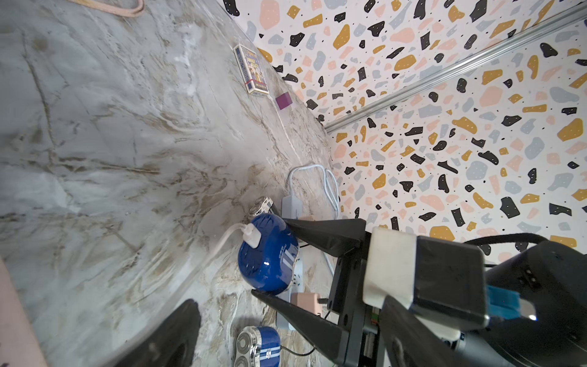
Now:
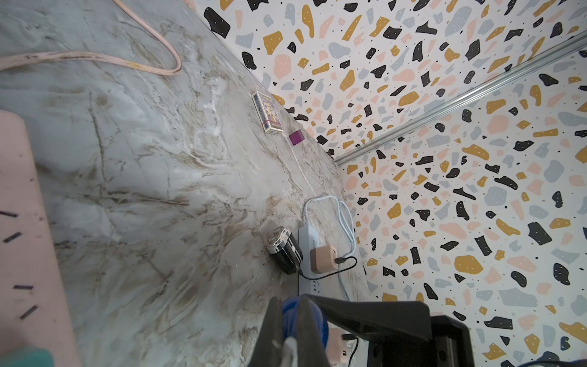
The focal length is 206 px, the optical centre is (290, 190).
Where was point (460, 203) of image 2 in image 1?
[443, 176]
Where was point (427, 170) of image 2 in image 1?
[416, 141]
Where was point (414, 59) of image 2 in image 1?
[415, 16]
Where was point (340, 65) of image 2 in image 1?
[335, 18]
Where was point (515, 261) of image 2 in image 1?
[484, 232]
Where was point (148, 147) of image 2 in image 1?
[107, 106]
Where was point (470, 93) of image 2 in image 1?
[468, 60]
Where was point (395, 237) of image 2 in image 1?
[378, 206]
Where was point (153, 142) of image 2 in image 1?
[112, 100]
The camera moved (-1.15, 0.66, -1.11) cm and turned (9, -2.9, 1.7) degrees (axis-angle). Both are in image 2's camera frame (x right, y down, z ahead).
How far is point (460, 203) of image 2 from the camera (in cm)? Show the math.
Same point in image 1: (443, 176)
Lens distortion: small
Corrected for the turn = (443, 176) rotated by (-9, 2.9, -1.7) degrees = (460, 204)
Disparity in y = 204 - 203 = 1 px, too small to triangulate
Depth by eye ~ 68.0 cm
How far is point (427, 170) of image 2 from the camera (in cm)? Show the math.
Same point in image 1: (416, 141)
Lens distortion: small
Corrected for the turn = (416, 141) rotated by (-9, 2.9, -1.7) degrees = (426, 169)
Disparity in x = 426 - 427 = -1 px, too small to triangulate
Depth by eye ~ 75.7 cm
